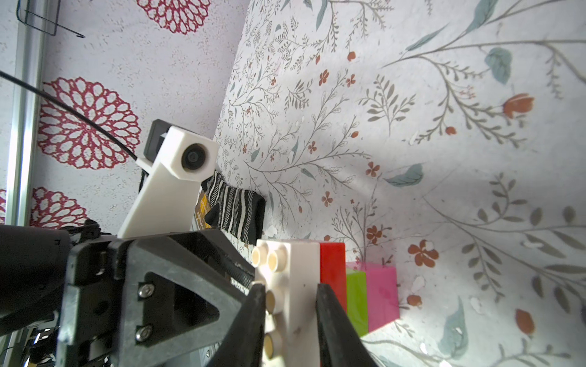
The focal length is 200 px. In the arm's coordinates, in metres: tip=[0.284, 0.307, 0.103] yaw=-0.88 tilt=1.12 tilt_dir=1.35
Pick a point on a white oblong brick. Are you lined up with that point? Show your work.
White oblong brick: at (301, 279)
Going straight down, the gripper lands at: (343, 289)
Offset right in the image ≈ 0.010 m, after correcting for the viewing angle (in raw pixels, the point is left of the landing spot)
Offset up in the image ≈ 0.007 m
Image right, in the arm's axes = (cos(yaw), sin(yaw)) = (cos(-0.88), sin(-0.88)) = (0.637, -0.771)
Image up, in the arm's axes = (-sin(yaw), cos(yaw)) = (0.771, 0.637)
Move = offset right · image right + offset up · image up = 0.010 · (0.637, -0.771) + 0.007 · (0.771, 0.637) = (0.012, -0.003) m
Goal = tip + move = (0.284, 0.307) + (0.012, -0.003) = (0.296, 0.304) m
Length of the move = √(0.012² + (-0.003)²) = 0.012 m
Lined up (within 0.02 m)? 0.012 < 0.02, so yes
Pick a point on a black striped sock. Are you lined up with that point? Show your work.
Black striped sock: at (234, 206)
Going straight down, the gripper lands at: (343, 289)
Offset right in the image ≈ -0.272 m
Offset up in the image ≈ 0.094 m
Image right, in the arm's axes = (cos(yaw), sin(yaw)) = (cos(-0.88), sin(-0.88)) = (0.637, -0.771)
Image up, in the arm's axes = (-sin(yaw), cos(yaw)) = (0.771, 0.637)
Move = offset right · image right + offset up · image up = -0.272 · (0.637, -0.771) + 0.094 · (0.771, 0.637) = (-0.101, 0.270) m
Goal = tip + move = (0.284, 0.307) + (-0.101, 0.270) = (0.183, 0.577) m
Length of the move = √((-0.101)² + 0.270²) = 0.288 m
Lined up (within 0.02 m)? 0.288 ≥ 0.02, so no
